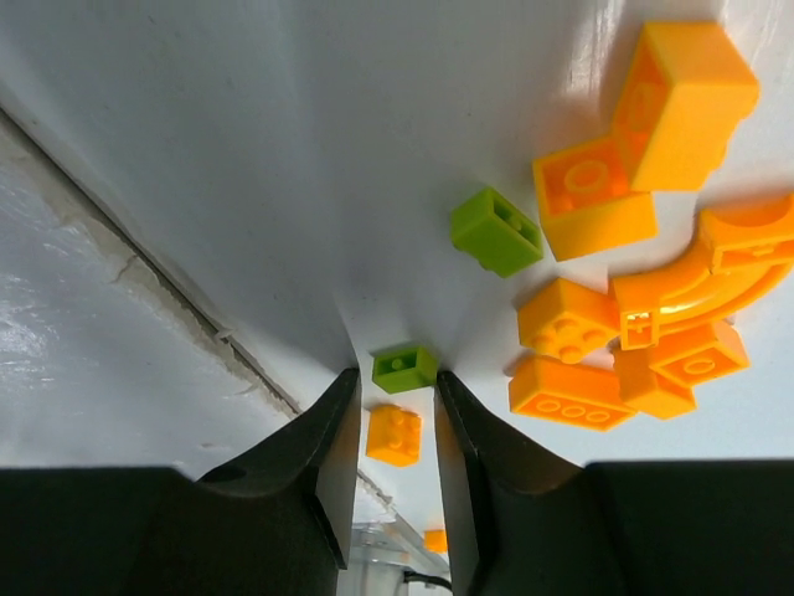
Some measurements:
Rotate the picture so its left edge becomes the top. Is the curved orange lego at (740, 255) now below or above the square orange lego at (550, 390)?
below
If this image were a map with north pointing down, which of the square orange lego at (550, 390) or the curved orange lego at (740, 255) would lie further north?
the square orange lego
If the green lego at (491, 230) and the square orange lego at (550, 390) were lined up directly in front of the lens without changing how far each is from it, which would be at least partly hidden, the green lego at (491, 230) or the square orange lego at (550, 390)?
the square orange lego
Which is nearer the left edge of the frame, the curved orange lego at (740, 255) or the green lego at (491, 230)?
the green lego
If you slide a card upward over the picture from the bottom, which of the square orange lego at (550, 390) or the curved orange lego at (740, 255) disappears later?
the curved orange lego
